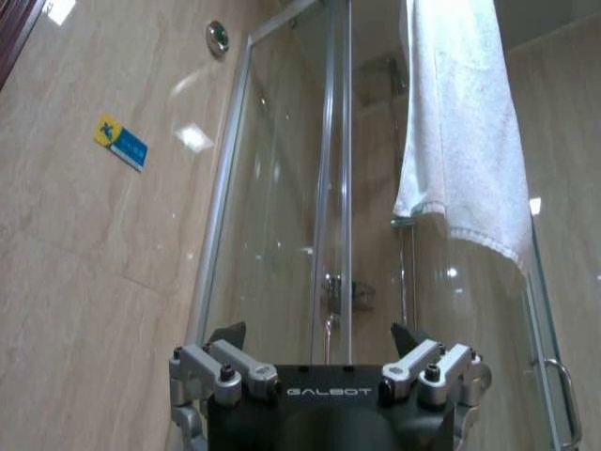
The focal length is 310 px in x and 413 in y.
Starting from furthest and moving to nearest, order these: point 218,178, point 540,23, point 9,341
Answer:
point 540,23 → point 218,178 → point 9,341

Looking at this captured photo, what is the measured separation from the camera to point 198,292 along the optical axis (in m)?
0.88

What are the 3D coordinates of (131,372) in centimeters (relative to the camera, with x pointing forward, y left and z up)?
(69.7, 39.8, -24.2)

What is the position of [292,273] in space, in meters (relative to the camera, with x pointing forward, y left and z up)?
(0.756, 0.030, -0.077)

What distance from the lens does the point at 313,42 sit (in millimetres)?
1063

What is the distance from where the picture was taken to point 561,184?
124.7 centimetres

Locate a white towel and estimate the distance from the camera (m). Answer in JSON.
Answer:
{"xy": [460, 131], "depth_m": 0.657}

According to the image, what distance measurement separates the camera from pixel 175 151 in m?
0.90

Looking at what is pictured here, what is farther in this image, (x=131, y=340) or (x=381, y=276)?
(x=381, y=276)

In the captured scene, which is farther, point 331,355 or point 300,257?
point 300,257

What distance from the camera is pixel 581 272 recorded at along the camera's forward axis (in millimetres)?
1125

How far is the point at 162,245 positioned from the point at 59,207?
0.24 m

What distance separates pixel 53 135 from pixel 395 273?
136.2cm

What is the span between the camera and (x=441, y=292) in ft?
4.48

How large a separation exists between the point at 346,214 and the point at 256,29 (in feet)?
2.59

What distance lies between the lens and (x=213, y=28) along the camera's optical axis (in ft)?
3.50

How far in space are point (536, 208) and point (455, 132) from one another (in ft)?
2.88

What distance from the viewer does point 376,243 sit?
1.64 metres
